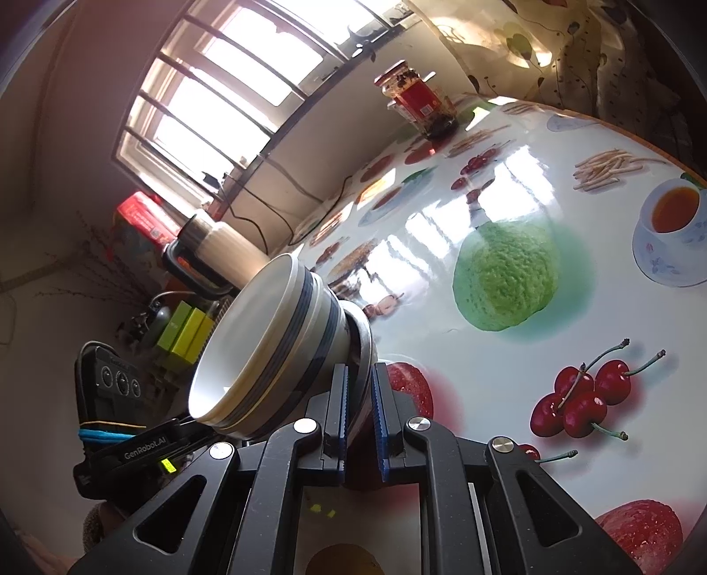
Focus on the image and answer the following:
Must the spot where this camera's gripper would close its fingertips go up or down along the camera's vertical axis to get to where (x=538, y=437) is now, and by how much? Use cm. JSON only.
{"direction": "down", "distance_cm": 1.9}

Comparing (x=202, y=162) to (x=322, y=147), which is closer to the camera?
(x=322, y=147)

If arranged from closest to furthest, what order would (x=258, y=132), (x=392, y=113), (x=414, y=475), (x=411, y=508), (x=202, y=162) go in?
(x=414, y=475), (x=411, y=508), (x=392, y=113), (x=258, y=132), (x=202, y=162)

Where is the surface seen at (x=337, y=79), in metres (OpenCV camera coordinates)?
(-0.036, -0.520, 0.484)

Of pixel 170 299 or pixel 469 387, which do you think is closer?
pixel 469 387

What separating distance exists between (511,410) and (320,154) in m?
0.691

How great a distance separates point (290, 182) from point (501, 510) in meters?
0.773

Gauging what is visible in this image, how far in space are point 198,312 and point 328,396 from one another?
71.5cm

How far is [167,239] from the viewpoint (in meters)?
0.703

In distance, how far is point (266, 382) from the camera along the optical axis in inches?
4.03

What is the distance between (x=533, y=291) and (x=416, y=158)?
0.334m

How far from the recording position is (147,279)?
2.836 ft

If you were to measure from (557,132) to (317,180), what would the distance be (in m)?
0.615

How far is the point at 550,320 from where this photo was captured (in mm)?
106

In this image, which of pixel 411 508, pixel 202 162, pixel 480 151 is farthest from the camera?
pixel 202 162

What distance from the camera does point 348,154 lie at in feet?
2.018

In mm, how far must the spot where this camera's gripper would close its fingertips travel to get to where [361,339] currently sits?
19

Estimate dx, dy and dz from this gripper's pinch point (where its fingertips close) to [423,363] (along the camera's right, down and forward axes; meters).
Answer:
(0.040, 0.001, 0.025)

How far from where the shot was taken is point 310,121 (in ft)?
1.853

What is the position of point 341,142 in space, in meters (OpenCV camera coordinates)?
(-0.029, -0.394, 0.595)

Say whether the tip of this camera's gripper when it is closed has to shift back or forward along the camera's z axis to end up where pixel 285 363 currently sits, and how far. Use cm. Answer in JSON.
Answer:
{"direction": "back", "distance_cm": 2.2}

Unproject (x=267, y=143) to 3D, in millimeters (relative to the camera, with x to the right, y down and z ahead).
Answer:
(-229, -420, 613)

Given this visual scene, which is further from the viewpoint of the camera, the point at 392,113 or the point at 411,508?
the point at 392,113

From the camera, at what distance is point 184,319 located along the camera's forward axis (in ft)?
2.140

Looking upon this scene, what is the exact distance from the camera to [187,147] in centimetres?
63.2

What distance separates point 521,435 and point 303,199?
0.747 metres

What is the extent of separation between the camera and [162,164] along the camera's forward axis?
733 mm
